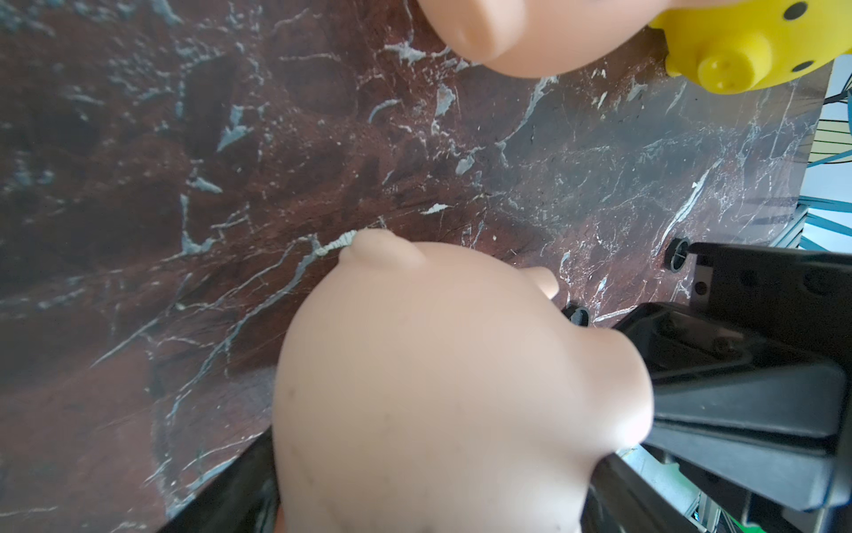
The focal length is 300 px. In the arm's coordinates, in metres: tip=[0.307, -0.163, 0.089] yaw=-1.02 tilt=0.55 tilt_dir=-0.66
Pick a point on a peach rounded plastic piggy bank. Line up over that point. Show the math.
Peach rounded plastic piggy bank: at (510, 407)
Spot straight below the gripper: (355, 332)
Gap right in the picture ≈ 0.006 m
Gap up in the picture ≈ 0.028 m, after correcting for the viewing angle (in raw pixels, the point is below the landing spot)
Picture right, in the arm's axes = (cos(yaw), sin(yaw)) = (cos(-1.02), sin(-1.02)) = (0.523, -0.852)
Picture up, in the arm's axes = (-sin(yaw), cos(yaw)) = (0.852, 0.523)
Move = gap right × picture right + gap up × picture up = 0.006 × (0.523, -0.852) + 0.028 × (0.852, 0.523) = (0.027, 0.010) m
New position = tip + move = (0.307, -0.163) + (0.027, 0.010) = (0.334, -0.153) m
Length of the move = √(0.027² + 0.010²) = 0.029 m
Lined up before the move (within 0.02 m)? 0.029 ≥ 0.02, so no
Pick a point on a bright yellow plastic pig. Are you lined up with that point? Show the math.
Bright yellow plastic pig: at (743, 47)
Spot straight below the gripper: (355, 332)
Gap right in the picture ≈ 0.204 m
Gap up in the picture ≈ 0.136 m
Picture right, in the arm's axes = (cos(yaw), sin(yaw)) = (cos(-1.02), sin(-1.02)) = (0.523, -0.852)
Picture up, in the arm's axes = (-sin(yaw), cos(yaw)) = (0.852, 0.523)
Move = gap right × picture right + gap up × picture up = 0.204 × (0.523, -0.852) + 0.136 × (0.852, 0.523) = (0.223, -0.103) m
New position = tip + move = (0.307, -0.163) + (0.223, -0.103) = (0.530, -0.266) m
Length of the move = √(0.223² + (-0.103)²) = 0.246 m
Lined up (within 0.02 m)? 0.246 ≥ 0.02, so no
